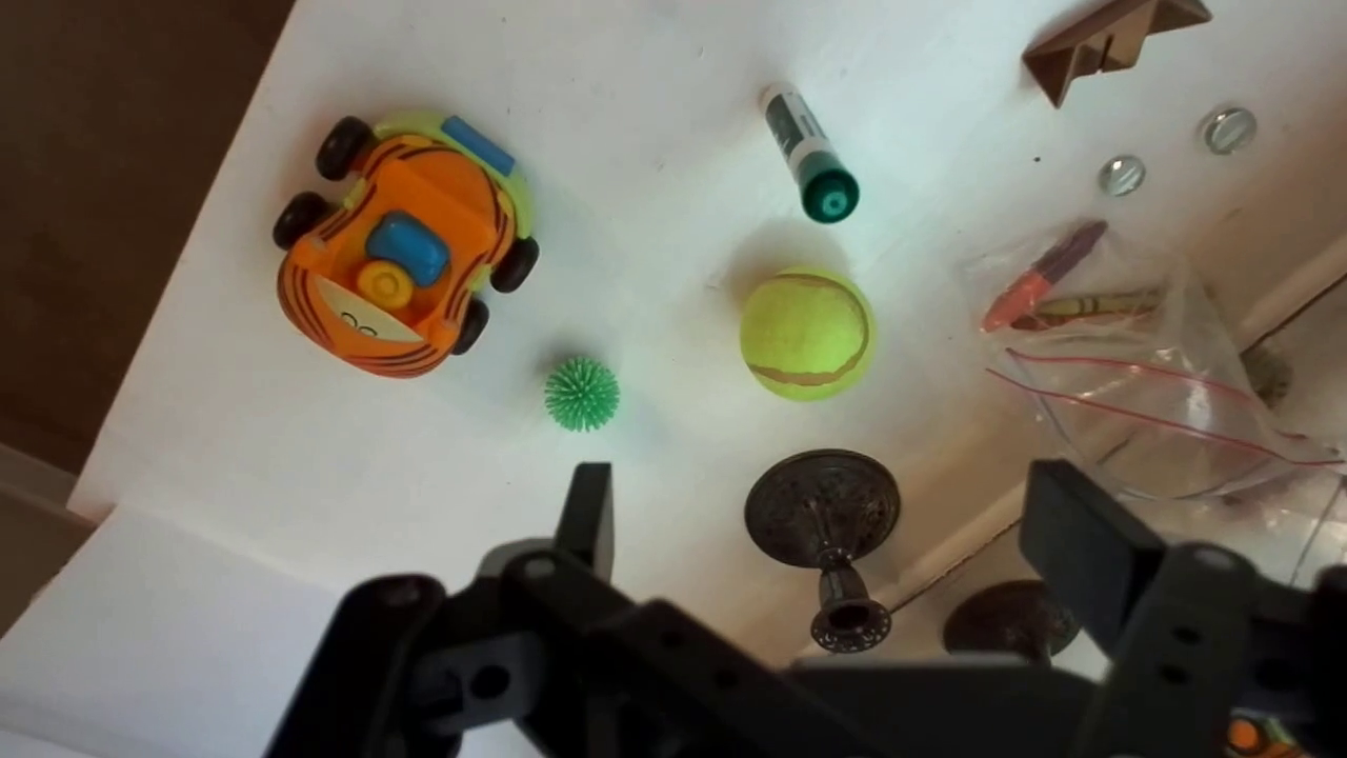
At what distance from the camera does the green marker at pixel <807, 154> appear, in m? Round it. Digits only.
0.25

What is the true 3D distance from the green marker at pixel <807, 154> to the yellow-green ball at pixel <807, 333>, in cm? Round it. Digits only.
10

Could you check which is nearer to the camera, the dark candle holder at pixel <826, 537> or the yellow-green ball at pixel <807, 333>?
yellow-green ball

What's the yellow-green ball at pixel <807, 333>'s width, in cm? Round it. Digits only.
6

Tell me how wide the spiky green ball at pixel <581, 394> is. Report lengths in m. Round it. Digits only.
0.04

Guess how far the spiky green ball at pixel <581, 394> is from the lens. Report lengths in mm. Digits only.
385

